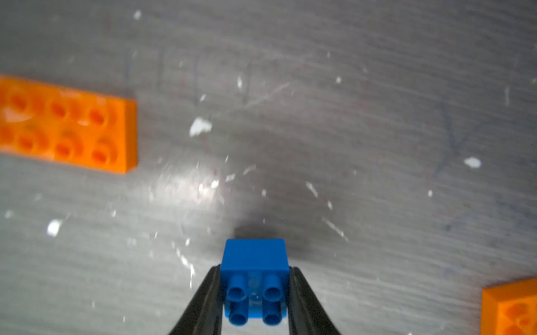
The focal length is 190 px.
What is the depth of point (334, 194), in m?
0.097
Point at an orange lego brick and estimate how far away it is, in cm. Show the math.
Location: (62, 124)
Edges: (60, 162), (74, 89)
Size in the image = sqrt((74 - 60)^2 + (162 - 89)^2) = 74 px
Real size: about 3.2 cm
Distance from the camera = focal length * real size / size in the image = 190 * 3.2 / 74 = 8.2 cm
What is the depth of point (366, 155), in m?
0.091
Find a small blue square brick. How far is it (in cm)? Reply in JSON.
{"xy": [254, 268], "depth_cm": 8.2}
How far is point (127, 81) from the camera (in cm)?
8.6
